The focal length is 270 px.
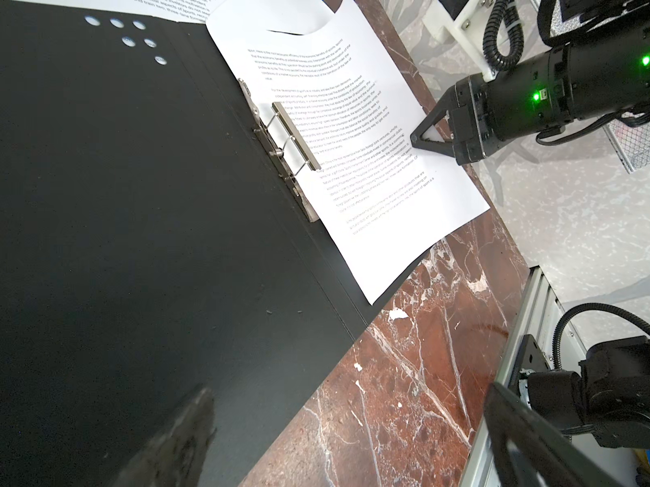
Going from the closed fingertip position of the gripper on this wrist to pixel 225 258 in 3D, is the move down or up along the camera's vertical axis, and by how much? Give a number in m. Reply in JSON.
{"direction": "up", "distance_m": 0.040}

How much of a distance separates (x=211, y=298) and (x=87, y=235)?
74 millimetres

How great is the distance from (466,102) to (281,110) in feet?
0.54

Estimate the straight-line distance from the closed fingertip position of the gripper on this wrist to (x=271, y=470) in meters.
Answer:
0.12

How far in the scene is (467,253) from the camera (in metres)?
0.41

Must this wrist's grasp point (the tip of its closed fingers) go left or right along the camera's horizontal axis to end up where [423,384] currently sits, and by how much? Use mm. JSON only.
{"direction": "right", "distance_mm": 92}

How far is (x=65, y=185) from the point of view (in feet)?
0.56

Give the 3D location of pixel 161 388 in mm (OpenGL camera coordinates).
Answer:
(-90, -76, -161)

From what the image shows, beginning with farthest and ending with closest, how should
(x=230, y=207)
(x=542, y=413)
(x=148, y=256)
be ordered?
1. (x=542, y=413)
2. (x=230, y=207)
3. (x=148, y=256)

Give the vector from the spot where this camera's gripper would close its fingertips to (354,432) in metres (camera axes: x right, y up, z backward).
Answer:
(0.017, -0.087, -0.118)

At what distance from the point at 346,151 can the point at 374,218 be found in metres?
0.08

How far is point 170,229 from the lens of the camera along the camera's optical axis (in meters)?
0.19

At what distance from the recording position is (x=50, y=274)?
0.15 metres

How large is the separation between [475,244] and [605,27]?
0.993 feet

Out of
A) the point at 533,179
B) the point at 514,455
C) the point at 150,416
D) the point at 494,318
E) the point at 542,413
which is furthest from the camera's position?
the point at 533,179

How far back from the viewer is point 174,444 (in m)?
0.08

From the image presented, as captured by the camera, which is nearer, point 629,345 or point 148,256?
point 148,256

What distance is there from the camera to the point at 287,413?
0.624 feet

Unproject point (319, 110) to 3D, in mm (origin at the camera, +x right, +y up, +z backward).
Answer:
(-5, 145, -320)

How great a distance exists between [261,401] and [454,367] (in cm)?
22.6

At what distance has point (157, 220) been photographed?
0.19 metres

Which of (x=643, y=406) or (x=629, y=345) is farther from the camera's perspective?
(x=629, y=345)

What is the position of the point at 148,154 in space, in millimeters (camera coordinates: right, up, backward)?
(-121, 58, -201)

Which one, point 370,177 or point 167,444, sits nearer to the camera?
point 167,444

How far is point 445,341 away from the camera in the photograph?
308 mm

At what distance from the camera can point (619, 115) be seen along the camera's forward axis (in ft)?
0.61

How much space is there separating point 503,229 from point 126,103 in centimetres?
59.4
